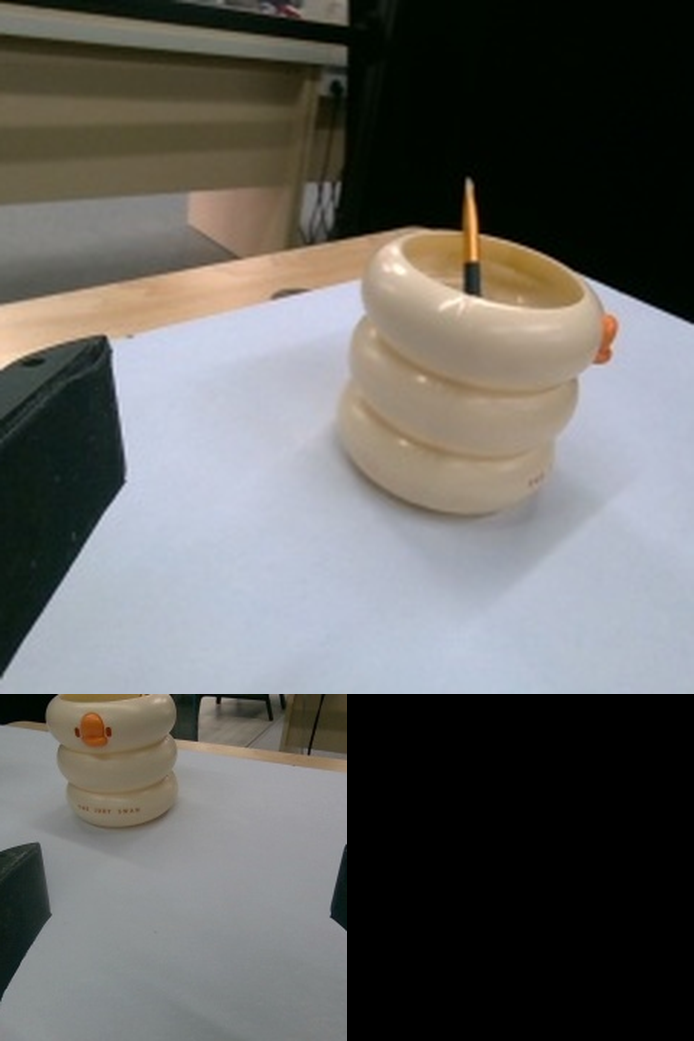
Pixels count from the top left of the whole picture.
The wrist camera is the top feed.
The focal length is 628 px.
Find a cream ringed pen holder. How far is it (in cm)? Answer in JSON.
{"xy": [472, 374], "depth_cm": 23.2}
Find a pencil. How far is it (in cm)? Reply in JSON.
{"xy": [472, 238], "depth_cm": 28.8}
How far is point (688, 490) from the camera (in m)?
0.320
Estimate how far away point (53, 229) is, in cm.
217.3
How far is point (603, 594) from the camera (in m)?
0.247
